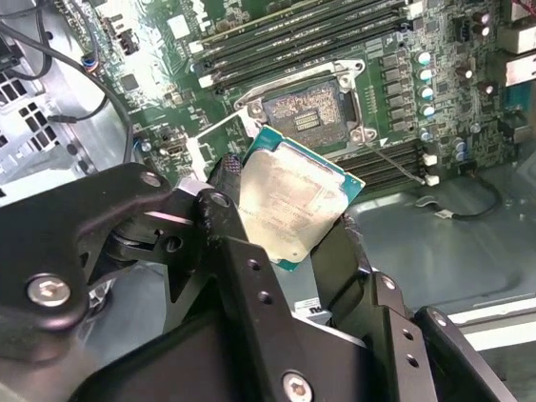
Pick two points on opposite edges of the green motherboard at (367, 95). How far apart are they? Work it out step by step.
Actual span ≈ 31.0 cm
Endpoints: (120, 95), (531, 95)
Apparent span = 531 - 120 = 411 px
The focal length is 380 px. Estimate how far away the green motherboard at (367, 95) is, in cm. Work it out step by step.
Depth = focal length * actual span / apparent span = 380 * 31.0 / 411 = 28.7 cm
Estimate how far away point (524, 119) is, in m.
0.28
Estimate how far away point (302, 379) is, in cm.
6.5
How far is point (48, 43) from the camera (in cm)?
26.4
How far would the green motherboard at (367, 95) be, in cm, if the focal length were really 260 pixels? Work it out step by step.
Depth = focal length * actual span / apparent span = 260 * 31.0 / 411 = 19.6 cm
